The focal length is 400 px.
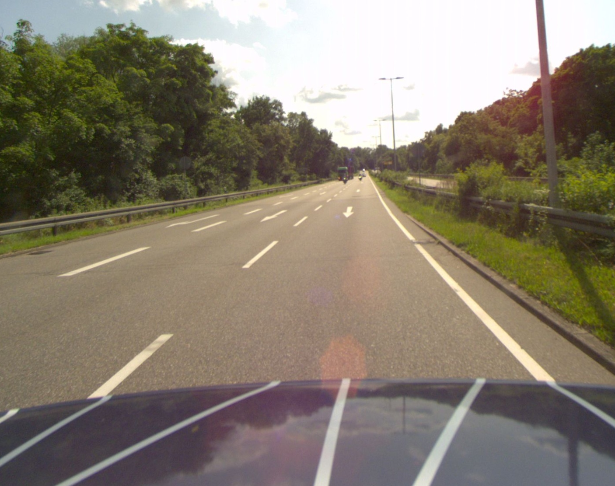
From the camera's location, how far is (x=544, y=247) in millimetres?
6711

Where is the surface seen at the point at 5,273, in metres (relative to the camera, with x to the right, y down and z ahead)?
(-6.48, 0.57, 9.57)

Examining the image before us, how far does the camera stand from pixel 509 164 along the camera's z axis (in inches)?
1642

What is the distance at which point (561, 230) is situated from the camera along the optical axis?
639cm

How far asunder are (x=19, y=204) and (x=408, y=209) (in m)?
16.8

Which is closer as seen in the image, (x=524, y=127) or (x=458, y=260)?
(x=458, y=260)

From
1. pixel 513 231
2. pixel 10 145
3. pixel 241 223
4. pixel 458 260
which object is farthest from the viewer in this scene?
pixel 10 145

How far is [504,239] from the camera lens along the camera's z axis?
26.5ft

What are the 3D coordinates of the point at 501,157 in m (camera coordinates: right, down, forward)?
(22.07, -9.60, 42.19)

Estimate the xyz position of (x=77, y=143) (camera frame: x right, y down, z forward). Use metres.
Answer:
(-11.31, -5.05, 20.51)

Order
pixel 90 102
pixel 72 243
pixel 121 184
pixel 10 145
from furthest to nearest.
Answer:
pixel 121 184 > pixel 90 102 > pixel 10 145 > pixel 72 243

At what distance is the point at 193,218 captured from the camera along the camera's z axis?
2063cm

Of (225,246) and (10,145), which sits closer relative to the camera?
(225,246)

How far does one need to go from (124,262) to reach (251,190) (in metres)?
29.7

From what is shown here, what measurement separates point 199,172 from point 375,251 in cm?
2709

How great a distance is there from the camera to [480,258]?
22.2ft

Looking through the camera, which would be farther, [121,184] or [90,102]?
[121,184]

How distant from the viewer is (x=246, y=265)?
8151 millimetres

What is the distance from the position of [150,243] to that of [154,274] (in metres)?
4.99

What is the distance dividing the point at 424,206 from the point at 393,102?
2098 centimetres

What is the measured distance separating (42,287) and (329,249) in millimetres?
5436

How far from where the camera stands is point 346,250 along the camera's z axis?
9.15 m

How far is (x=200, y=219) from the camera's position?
1965 cm
